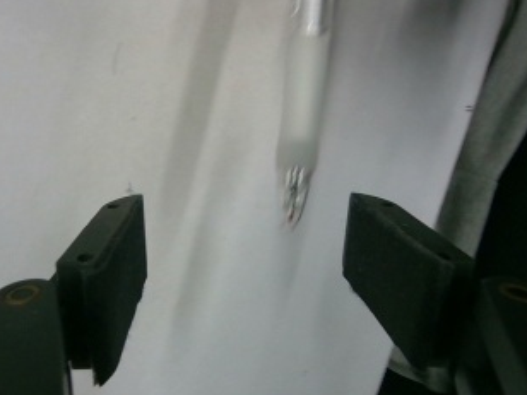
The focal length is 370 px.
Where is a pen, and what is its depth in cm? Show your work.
Location: (301, 118)
Opposite edges: (282, 104), (322, 108)
Span in the image = √((322 - 282)² + (108 - 104)²) = 40 px
True span ≈ 1.7 cm
Distance = focal length × true span / span in the image = 370 × 1.7 / 40 = 15.7 cm
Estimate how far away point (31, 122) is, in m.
0.16
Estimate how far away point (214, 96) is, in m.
0.16
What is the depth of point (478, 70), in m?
0.16
